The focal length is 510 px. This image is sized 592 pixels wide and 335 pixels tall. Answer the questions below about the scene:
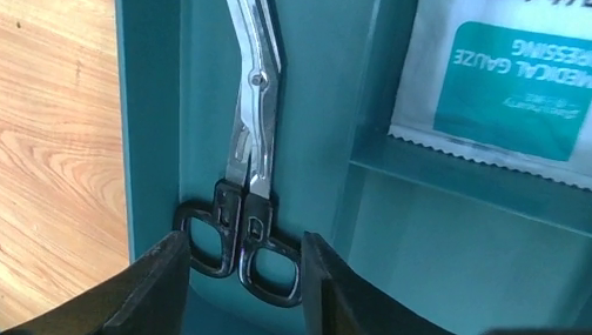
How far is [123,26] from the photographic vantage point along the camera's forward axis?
0.491 ft

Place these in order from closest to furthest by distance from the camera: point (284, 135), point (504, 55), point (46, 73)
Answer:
point (504, 55), point (284, 135), point (46, 73)

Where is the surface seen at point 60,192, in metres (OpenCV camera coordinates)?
(-0.117, 0.012, 0.242)

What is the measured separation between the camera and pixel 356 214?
0.176 m

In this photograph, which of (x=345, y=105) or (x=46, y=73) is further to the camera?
(x=46, y=73)

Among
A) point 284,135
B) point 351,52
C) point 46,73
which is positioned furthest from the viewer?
point 46,73

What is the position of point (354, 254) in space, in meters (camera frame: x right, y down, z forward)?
(0.021, 0.031, 0.183)

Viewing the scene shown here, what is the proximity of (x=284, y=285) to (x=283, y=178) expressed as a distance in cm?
4.8

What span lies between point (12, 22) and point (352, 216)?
6.51 inches

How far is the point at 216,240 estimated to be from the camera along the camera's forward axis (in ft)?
0.684

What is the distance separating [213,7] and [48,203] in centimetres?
14.9

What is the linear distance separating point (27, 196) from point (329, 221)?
171 mm

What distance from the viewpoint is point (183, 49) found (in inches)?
6.98

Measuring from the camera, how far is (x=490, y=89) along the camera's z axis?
13.7 centimetres

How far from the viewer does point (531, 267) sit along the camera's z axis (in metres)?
0.157

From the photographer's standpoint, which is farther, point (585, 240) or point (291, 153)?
point (291, 153)

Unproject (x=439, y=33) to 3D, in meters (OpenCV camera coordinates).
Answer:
(0.038, -0.035, 0.137)

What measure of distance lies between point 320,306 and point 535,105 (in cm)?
8.0

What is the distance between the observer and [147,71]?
165 millimetres

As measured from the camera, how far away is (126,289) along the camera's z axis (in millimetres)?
97

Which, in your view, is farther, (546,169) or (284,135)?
(284,135)

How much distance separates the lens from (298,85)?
6.51 inches

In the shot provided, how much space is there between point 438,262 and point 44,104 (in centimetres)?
18.0
